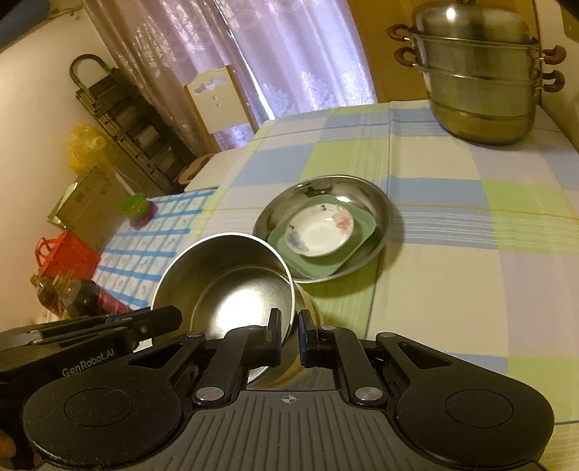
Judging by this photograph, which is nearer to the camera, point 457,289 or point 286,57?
point 457,289

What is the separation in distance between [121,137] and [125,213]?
0.930 m

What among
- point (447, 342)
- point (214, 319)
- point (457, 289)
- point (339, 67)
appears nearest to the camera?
point (214, 319)

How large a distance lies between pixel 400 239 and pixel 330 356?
0.312 meters

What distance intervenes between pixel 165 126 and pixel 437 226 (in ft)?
7.936

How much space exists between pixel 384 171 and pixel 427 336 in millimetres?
315

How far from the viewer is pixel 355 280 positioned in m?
0.351

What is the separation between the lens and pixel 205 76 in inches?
50.93

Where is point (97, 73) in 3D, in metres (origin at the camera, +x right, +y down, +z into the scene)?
(-1.602, -1.492, 1.463)

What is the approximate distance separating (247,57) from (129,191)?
1.304 meters

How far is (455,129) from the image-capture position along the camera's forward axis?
43.3cm

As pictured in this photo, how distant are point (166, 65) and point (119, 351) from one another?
7.065ft

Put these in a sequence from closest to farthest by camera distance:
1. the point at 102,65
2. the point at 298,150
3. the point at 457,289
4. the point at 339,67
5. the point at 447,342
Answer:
1. the point at 447,342
2. the point at 457,289
3. the point at 298,150
4. the point at 339,67
5. the point at 102,65

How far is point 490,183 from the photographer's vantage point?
1.162 ft

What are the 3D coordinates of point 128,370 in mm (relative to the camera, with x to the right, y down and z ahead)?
(-44, 33, 60)

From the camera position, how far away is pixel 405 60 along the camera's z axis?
0.446 meters

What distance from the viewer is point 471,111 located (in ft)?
1.212

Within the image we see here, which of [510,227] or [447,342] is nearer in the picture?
[447,342]

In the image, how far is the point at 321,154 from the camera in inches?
22.54

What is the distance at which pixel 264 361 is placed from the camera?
9.2 centimetres

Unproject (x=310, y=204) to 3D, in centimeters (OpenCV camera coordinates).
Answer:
(3.7, -8.0, 45.5)

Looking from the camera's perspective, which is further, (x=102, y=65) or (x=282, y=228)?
(x=102, y=65)

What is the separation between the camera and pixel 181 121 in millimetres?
1987
